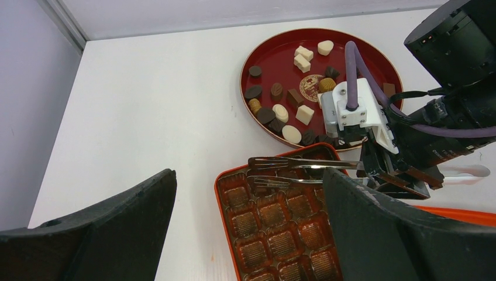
* **the chocolate seen at [276, 90] distance along gripper axis:** 0.296 meters
* **the chocolate seen at [276, 90] offset left or right:** 0.050 meters right
* **hand lateral shift for the plate seen at [272, 55]:** 0.049 meters right
* **depth at the plate seen at [272, 55]:** 0.536 meters
